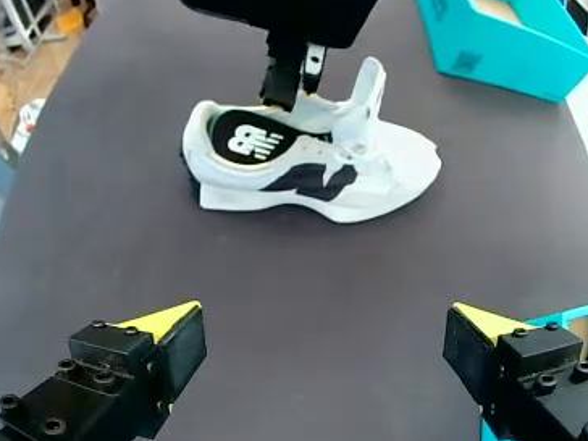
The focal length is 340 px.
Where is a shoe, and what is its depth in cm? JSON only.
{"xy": [330, 159], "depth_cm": 32.5}
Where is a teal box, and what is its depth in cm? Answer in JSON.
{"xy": [538, 55], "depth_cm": 46.7}
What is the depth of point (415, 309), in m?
0.36
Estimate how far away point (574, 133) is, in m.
0.55
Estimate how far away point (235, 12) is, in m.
0.16
